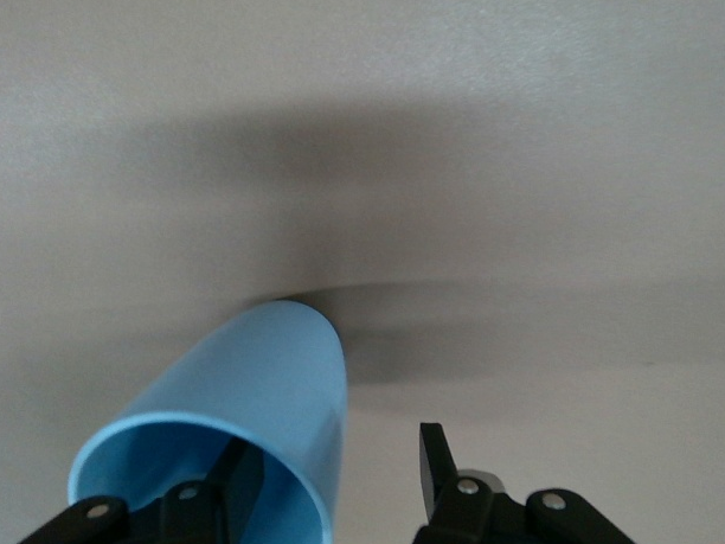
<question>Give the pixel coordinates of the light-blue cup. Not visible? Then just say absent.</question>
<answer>(237,430)</answer>
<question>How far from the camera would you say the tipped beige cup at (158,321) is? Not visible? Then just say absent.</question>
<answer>absent</answer>
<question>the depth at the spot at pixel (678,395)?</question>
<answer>In camera coordinates, the spot at pixel (678,395) has a depth of 21.6 cm.</answer>
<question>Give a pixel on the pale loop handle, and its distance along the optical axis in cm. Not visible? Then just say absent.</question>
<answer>absent</answer>
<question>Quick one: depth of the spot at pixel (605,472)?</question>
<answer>The camera sees the spot at pixel (605,472) at a depth of 23.4 cm.</answer>
